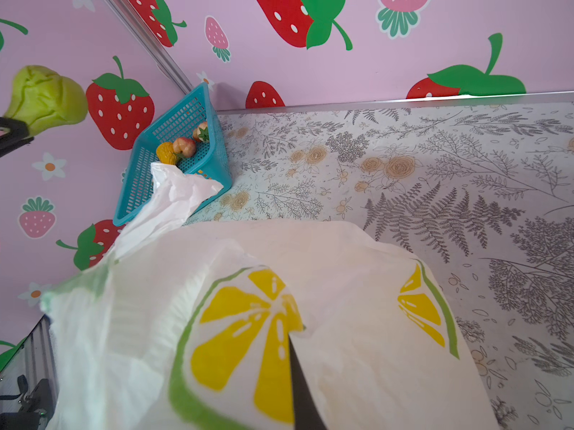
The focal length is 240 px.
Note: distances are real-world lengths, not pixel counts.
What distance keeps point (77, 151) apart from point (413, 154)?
77.3cm

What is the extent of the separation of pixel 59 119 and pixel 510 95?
0.599 meters

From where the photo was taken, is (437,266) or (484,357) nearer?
(484,357)

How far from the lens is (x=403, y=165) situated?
35.5cm

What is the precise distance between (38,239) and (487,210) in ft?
2.971

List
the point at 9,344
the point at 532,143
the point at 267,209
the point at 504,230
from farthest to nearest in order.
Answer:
the point at 9,344 → the point at 267,209 → the point at 532,143 → the point at 504,230

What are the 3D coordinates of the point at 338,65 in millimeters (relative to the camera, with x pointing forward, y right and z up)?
(451, 95, 262)

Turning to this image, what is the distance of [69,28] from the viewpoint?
537 mm

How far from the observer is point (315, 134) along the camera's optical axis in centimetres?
47.9

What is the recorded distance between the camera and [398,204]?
0.329 metres

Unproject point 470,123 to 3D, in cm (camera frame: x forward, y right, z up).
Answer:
(34.0, 24.7, 11.7)

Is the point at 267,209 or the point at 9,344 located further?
the point at 9,344

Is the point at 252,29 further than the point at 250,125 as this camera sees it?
No

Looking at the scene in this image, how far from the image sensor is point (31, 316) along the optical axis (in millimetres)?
601

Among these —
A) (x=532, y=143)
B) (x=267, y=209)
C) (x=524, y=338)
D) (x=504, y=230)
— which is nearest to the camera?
(x=524, y=338)

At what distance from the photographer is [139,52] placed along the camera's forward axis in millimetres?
653

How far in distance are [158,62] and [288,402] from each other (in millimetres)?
876

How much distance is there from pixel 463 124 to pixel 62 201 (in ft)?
2.864

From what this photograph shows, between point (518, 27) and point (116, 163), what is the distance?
0.857m

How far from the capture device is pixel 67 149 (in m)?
0.582

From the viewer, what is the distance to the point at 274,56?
509 millimetres

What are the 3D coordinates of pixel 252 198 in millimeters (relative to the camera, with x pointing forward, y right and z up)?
(471, -71, 31)

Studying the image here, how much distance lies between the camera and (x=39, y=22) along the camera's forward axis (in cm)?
49.9
